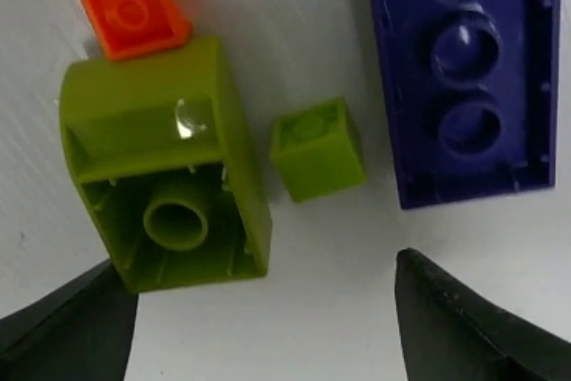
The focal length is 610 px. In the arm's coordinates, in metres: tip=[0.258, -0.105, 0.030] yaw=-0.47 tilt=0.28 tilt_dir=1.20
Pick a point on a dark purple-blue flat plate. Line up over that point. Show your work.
Dark purple-blue flat plate: pixel (461, 30)
Spot straight below the gripper: (266, 247)
Offset right in the picture ≈ 0.039 m
Offset up in the picture ≈ 0.061 m
Picture right, in the arm's axes = (cos(yaw), sin(yaw)) = (cos(-0.47), sin(-0.47)) = (0.892, -0.453)
Picture up, in the arm's axes = (-sin(yaw), cos(yaw)) = (0.453, 0.892)
Move = offset right × picture right + offset up × picture up = 0.039 × (0.892, -0.453) + 0.061 × (0.453, 0.892) = (0.062, 0.037) m
Target = tip + move = (0.258, -0.105) + (0.062, 0.037) = (0.320, -0.068) m
Distance to move = √(0.062² + 0.037²) = 0.072 m
Already lined up (within 0.02 m)? 0.072 ≥ 0.02, so no
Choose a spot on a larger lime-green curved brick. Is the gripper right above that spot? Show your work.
Larger lime-green curved brick: pixel (164, 169)
Spot straight below the gripper: (266, 247)
Offset right in the picture ≈ -0.018 m
Offset up in the picture ≈ 0.033 m
Picture right, in the arm's axes = (cos(yaw), sin(yaw)) = (cos(-0.47), sin(-0.47)) = (0.892, -0.453)
Picture up, in the arm's axes = (-sin(yaw), cos(yaw)) = (0.453, 0.892)
Move = offset right × picture right + offset up × picture up = -0.018 × (0.892, -0.453) + 0.033 × (0.453, 0.892) = (-0.001, 0.038) m
Target = tip + move = (0.258, -0.105) + (-0.001, 0.038) = (0.257, -0.067) m
Distance to move = √((-0.001)² + 0.038²) = 0.038 m
Lined up (within 0.02 m)? 0.038 ≥ 0.02, so no
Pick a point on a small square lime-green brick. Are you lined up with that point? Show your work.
Small square lime-green brick: pixel (316, 149)
Spot straight below the gripper: (266, 247)
Offset right in the picture ≈ 0.012 m
Offset up in the picture ≈ 0.038 m
Picture right, in the arm's axes = (cos(yaw), sin(yaw)) = (cos(-0.47), sin(-0.47)) = (0.892, -0.453)
Picture up, in the arm's axes = (-sin(yaw), cos(yaw)) = (0.453, 0.892)
Move = offset right × picture right + offset up × picture up = 0.012 × (0.892, -0.453) + 0.038 × (0.453, 0.892) = (0.028, 0.028) m
Target = tip + move = (0.258, -0.105) + (0.028, 0.028) = (0.286, -0.077) m
Distance to move = √(0.028² + 0.028²) = 0.040 m
Lined up (within 0.02 m)? 0.040 ≥ 0.02, so no
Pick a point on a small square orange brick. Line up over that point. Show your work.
Small square orange brick: pixel (132, 5)
Spot straight below the gripper: (266, 247)
Offset right in the picture ≈ -0.023 m
Offset up in the picture ≈ 0.063 m
Picture right, in the arm's axes = (cos(yaw), sin(yaw)) = (cos(-0.47), sin(-0.47)) = (0.892, -0.453)
Picture up, in the arm's axes = (-sin(yaw), cos(yaw)) = (0.453, 0.892)
Move = offset right × picture right + offset up × picture up = -0.023 × (0.892, -0.453) + 0.063 × (0.453, 0.892) = (0.008, 0.067) m
Target = tip + move = (0.258, -0.105) + (0.008, 0.067) = (0.266, -0.038) m
Distance to move = √(0.008² + 0.067²) = 0.067 m
Already lined up (within 0.02 m)? 0.067 ≥ 0.02, so no
